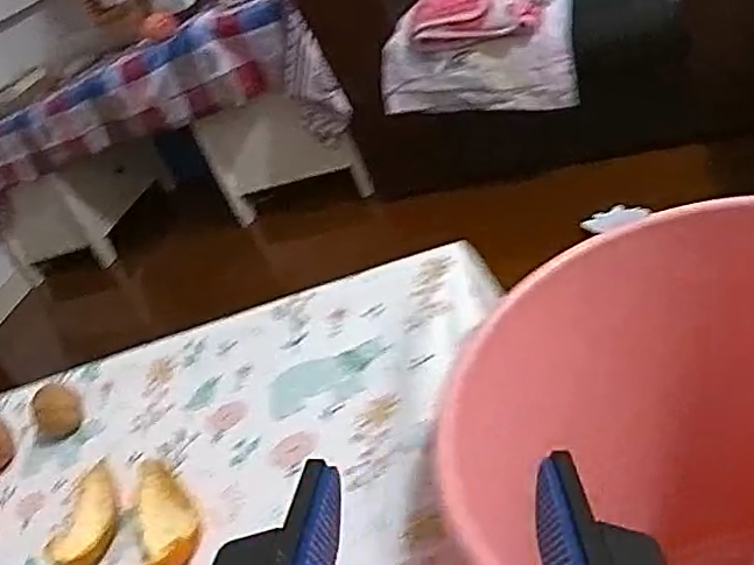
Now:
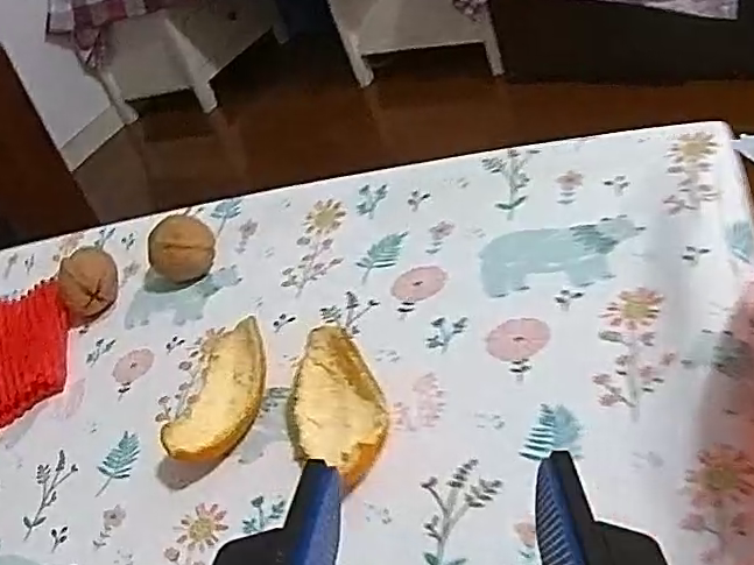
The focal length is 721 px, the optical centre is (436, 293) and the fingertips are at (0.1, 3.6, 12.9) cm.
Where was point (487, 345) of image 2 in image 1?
[272, 457]
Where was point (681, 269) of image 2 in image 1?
[408, 376]
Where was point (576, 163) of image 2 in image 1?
[343, 300]
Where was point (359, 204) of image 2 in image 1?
[186, 357]
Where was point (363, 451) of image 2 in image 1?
[183, 545]
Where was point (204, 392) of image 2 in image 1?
[78, 517]
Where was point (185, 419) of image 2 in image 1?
[64, 539]
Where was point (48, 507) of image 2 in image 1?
out of view
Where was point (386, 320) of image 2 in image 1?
[204, 447]
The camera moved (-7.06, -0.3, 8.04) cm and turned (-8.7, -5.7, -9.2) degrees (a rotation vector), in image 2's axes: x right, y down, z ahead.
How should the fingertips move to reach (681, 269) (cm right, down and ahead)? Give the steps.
Match in image 1: (408, 376)
Lens distortion: small
Corrected for the turn = (408, 376) rotated by (8.7, 5.7, 9.2) degrees = (475, 267)
Shift in x = 475 − 681 = -206 px
Pixels from centre = 475 − 436 = 39 px
Depth = (focal length × move right − pixels from centre × move ahead) ÷ shift = (721 × (-7.06) − 39 × 8.04) ÷ (-206) = (-5090.26 − 313.56) ÷ (-206) = -5403.82 ÷ (-206) = 26.2 cm
Right of the camera ≈ 9.3 cm
Down from the camera ≈ -0.9 cm
Offset = (right, down, depth) − fingertips = (9.3, -0.9, 26.2) − (0.1, 3.6, 12.9) = (9.2, -4.5, 13.3) cm
Would closing now pinch that exact spot? no
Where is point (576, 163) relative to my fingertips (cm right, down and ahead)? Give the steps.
Match in image 1: (343, 300)
Lens distortion: small
Corrected for the turn = (343, 300) rotated by (8.7, 5.7, 9.2) degrees = (423, 181)
Shift in x = 423 − 576 = -153 px
Pixels from centre = 423 − 436 = -13 px
Depth = (focal length × move right − pixels from centre × move ahead) ÷ shift = (721 × (-7.06) − (-13) × 8.04) ÷ (-153) = (-5090.26 − (-104.52)) ÷ (-153) = -4985.74 ÷ (-153) = 32.6 cm
Right of the camera ≈ 6.5 cm
Down from the camera ≈ -6.0 cm
Offset = (right, down, depth) − fingertips = (6.5, -6.0, 32.6) − (0.1, 3.6, 12.9) = (6.4, -9.6, 19.7) cm
Would closing now pinch that exact spot? no
